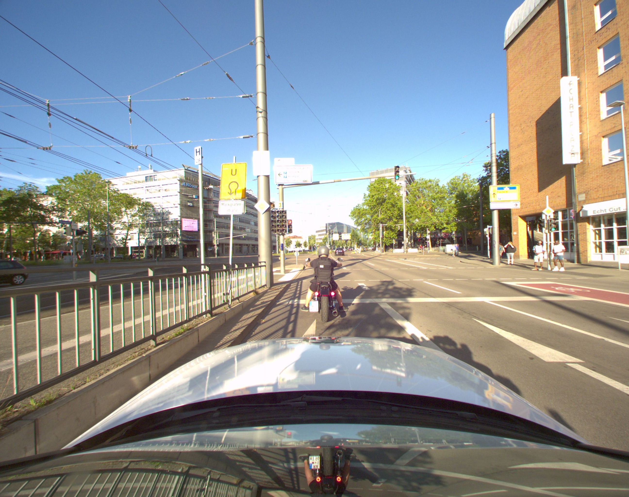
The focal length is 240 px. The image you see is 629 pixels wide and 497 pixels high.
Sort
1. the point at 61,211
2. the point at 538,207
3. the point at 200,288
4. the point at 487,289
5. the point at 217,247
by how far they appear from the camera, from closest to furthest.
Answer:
1. the point at 200,288
2. the point at 487,289
3. the point at 538,207
4. the point at 61,211
5. the point at 217,247

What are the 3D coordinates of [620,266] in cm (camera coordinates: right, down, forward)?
(1577, 98, 1231)

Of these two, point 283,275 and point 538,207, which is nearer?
point 283,275

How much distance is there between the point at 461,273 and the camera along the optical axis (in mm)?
13299

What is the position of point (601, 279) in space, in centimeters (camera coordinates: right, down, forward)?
(1235, 141, 1027)

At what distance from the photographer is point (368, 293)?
26.0 feet

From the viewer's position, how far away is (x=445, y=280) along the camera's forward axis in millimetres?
10668

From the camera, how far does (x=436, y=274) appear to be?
12.9m

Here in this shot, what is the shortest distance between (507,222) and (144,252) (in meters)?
84.2

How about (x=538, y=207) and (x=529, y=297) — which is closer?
(x=529, y=297)

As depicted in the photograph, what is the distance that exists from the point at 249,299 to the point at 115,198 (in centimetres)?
6526

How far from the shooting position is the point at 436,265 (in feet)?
63.0

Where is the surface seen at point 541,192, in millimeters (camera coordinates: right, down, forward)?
(17638, -4280, 18690)

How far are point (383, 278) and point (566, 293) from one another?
20.3 feet

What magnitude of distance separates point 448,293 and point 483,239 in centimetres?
3229

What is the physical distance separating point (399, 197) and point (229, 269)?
51716 mm

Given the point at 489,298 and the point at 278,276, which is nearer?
the point at 489,298

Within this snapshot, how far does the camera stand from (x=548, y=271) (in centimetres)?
1347

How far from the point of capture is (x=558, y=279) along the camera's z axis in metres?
10.5

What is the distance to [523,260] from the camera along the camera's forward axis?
63.6 ft

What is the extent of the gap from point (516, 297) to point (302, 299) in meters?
10.3

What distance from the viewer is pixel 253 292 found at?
7.06 metres

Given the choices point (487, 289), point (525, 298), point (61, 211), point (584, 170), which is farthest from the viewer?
point (61, 211)
